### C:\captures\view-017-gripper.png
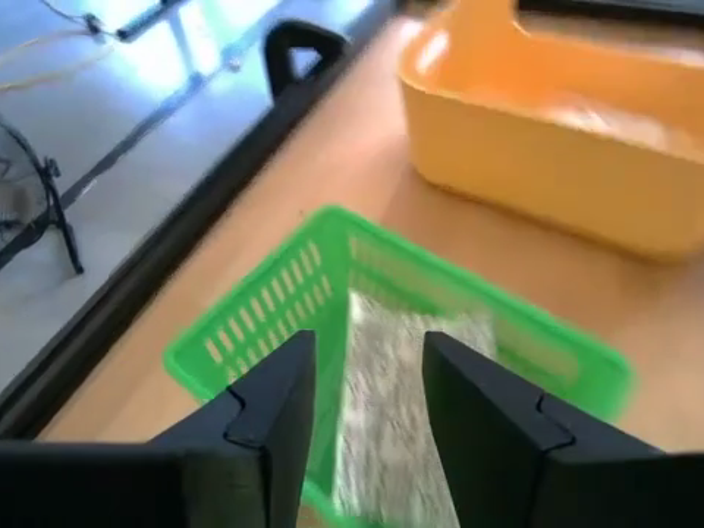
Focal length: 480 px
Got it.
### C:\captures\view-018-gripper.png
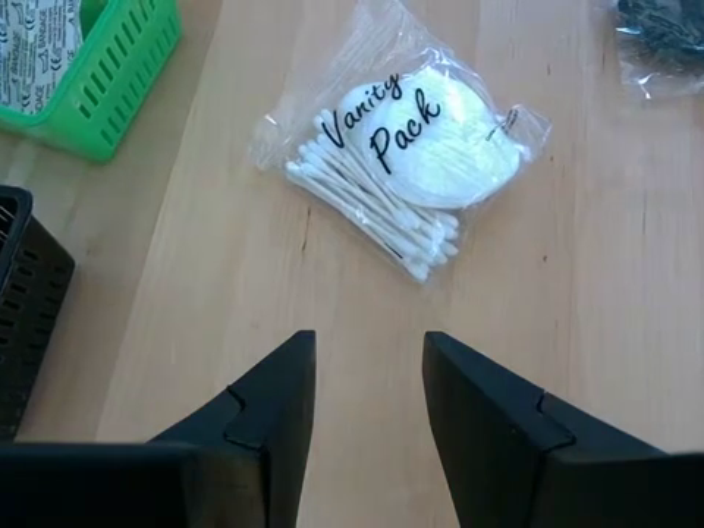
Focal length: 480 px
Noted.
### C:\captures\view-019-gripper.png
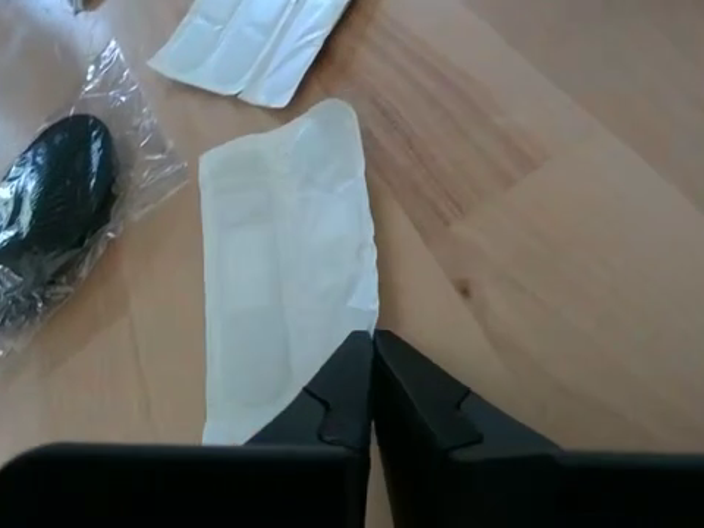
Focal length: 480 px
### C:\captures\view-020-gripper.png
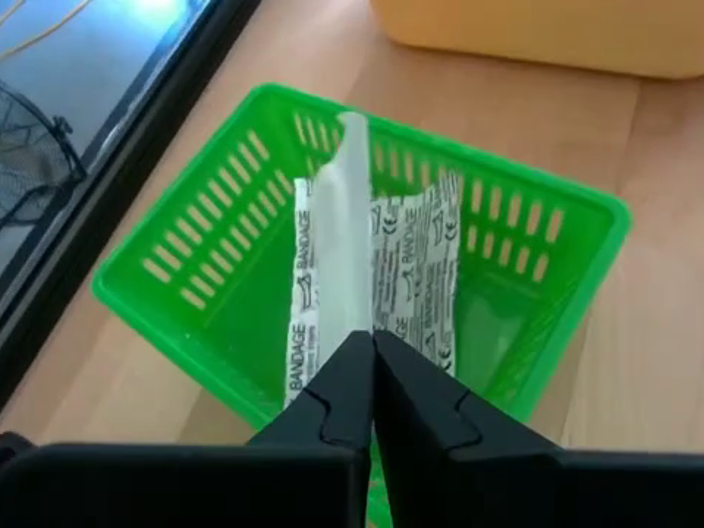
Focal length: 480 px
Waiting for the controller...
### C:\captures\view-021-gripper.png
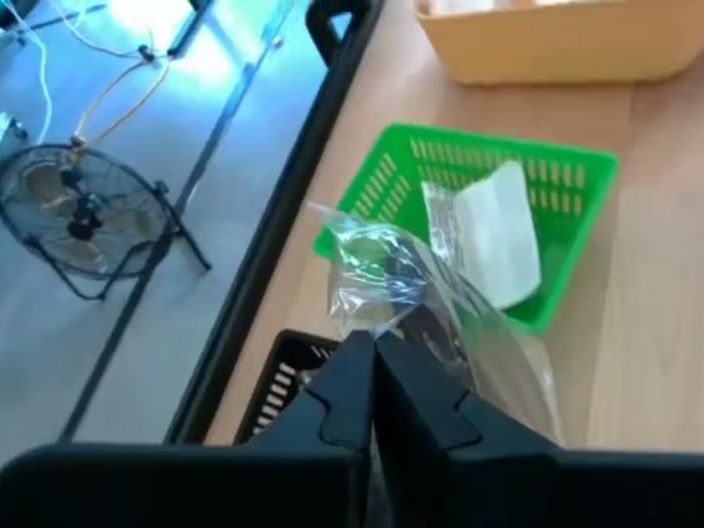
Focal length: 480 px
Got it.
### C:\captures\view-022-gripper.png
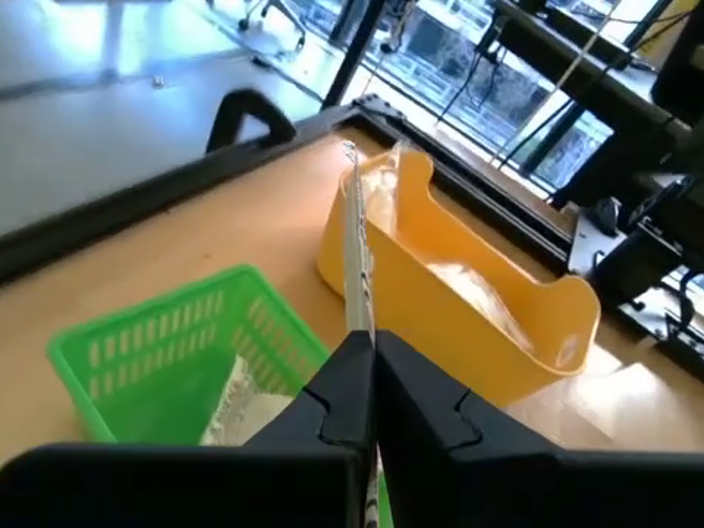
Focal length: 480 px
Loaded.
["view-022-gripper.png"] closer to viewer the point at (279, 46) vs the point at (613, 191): The point at (613, 191).
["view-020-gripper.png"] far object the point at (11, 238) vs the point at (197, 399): The point at (11, 238).
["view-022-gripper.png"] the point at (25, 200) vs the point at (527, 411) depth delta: 38.2in.
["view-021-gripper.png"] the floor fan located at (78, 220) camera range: 58.6in.
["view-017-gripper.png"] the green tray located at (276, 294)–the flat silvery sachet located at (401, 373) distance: 2.8in.
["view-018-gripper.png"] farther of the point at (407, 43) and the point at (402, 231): The point at (407, 43).
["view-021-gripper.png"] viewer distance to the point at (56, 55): 130.3in.
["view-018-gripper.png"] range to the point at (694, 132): 8.4in.
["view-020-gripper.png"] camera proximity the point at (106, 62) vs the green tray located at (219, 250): The green tray located at (219, 250).
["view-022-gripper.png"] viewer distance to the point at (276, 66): 109.4in.
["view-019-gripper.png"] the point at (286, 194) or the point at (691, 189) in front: The point at (691, 189).
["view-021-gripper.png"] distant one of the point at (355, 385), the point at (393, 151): The point at (393, 151).
